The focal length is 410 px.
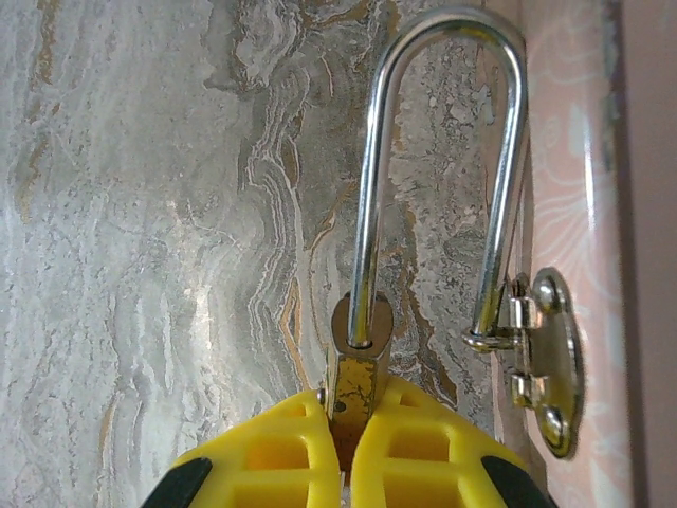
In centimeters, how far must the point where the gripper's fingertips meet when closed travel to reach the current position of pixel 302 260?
5.6

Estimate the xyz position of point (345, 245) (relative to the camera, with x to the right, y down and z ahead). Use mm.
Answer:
(2, -3, 133)

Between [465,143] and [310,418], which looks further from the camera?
[465,143]

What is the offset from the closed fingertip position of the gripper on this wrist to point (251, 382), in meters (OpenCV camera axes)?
(-0.031, 0.007, 0.045)

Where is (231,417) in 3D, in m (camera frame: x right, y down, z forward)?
(-0.037, 0.055, 0.139)

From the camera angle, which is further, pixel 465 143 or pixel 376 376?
pixel 465 143

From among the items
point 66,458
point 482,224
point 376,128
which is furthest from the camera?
point 66,458

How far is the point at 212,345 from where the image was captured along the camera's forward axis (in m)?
0.14

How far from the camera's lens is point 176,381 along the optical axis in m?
0.14

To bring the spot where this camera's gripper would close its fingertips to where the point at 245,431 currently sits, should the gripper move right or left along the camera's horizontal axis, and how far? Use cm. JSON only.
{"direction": "left", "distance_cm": 1.8}

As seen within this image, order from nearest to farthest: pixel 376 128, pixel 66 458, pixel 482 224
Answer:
pixel 376 128 < pixel 482 224 < pixel 66 458

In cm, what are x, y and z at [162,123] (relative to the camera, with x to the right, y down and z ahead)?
(-6.4, -4.7, 14.7)

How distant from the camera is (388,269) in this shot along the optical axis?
0.428 ft

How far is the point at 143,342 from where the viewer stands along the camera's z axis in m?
0.15

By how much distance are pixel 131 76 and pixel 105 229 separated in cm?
5.7

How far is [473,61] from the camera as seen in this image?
127mm

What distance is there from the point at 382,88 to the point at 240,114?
9.3 cm

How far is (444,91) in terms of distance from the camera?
0.13 meters

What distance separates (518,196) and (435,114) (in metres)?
0.07

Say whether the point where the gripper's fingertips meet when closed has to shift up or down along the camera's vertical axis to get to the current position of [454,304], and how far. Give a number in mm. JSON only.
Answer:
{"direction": "up", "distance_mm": 20}

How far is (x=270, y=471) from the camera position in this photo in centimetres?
6.0

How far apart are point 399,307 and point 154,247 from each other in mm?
88

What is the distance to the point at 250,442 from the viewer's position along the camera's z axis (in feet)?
0.23

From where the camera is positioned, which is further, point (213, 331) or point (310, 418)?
point (213, 331)

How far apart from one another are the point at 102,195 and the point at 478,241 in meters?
0.13

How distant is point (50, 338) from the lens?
0.503 feet

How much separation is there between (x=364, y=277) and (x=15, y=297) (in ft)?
0.51
